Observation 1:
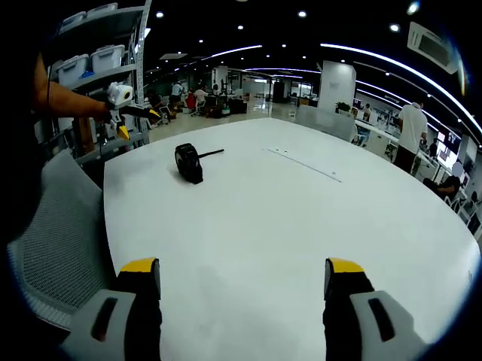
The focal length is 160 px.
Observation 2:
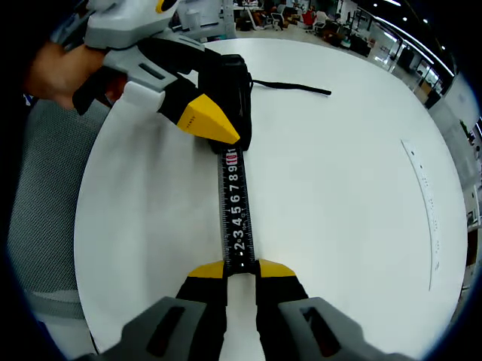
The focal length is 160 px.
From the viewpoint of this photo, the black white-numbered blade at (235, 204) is twelve centimetres away.
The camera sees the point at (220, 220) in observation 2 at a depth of fourteen centimetres.
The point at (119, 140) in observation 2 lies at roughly nineteen centimetres from the camera.
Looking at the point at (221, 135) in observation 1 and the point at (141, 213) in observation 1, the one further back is the point at (221, 135) in observation 1.
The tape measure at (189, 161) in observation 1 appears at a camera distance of thirty-seven centimetres.
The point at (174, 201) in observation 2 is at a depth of fifteen centimetres.
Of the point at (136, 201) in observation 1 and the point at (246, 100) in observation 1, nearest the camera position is the point at (136, 201) in observation 1.
